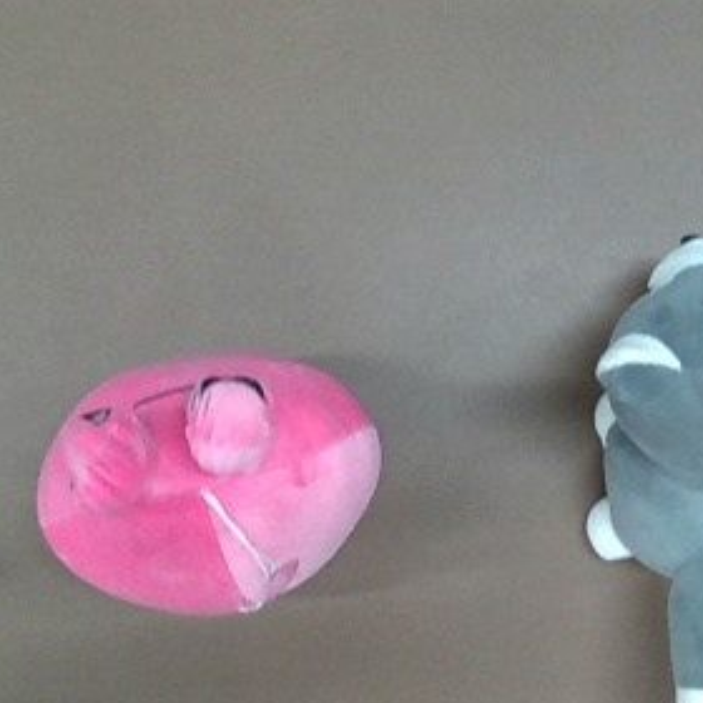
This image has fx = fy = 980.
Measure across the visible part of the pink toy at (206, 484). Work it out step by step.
Physical size ≈ 18.1 cm
Edge pixels: (38, 484), (375, 484)
Apparent size = 375 − 38 = 337 px
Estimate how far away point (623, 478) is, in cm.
56.1
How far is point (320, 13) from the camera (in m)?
0.621
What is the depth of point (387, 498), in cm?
63.2
